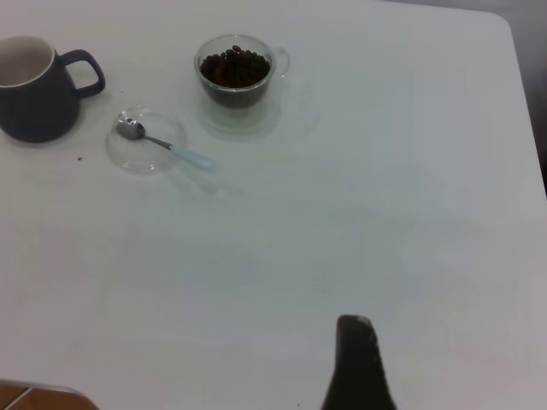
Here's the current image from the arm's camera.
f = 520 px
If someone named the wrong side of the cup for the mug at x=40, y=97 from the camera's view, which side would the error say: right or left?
right
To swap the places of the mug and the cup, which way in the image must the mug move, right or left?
right
